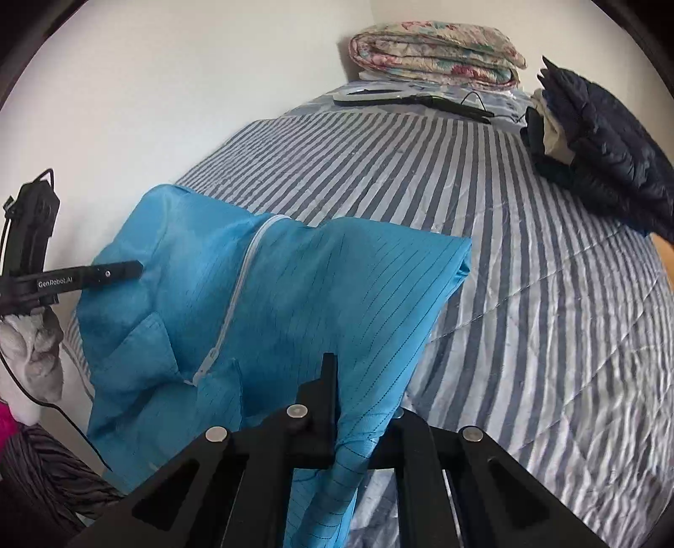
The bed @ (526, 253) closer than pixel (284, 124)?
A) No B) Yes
B) Yes
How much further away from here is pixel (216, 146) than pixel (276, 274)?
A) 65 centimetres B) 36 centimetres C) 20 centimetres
B) 36 centimetres
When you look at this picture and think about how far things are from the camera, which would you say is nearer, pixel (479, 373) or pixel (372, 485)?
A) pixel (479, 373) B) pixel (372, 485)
B) pixel (372, 485)
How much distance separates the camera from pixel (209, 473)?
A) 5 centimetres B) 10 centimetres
A) 5 centimetres
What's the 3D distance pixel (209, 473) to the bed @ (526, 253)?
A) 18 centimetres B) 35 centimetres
B) 35 centimetres
